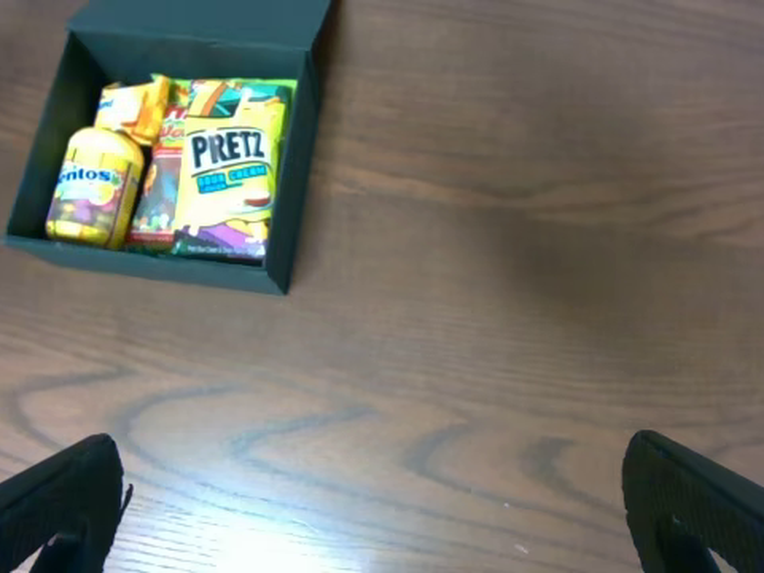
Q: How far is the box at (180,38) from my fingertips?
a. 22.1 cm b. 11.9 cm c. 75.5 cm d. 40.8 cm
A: d.
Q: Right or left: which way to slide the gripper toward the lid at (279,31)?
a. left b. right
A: a.
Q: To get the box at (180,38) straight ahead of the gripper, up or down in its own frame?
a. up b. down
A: a.
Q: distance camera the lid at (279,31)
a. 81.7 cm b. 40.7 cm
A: b.
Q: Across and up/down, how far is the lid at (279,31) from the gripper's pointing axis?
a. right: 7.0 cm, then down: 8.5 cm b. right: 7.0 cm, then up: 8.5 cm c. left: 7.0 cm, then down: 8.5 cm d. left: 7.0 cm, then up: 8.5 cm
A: d.
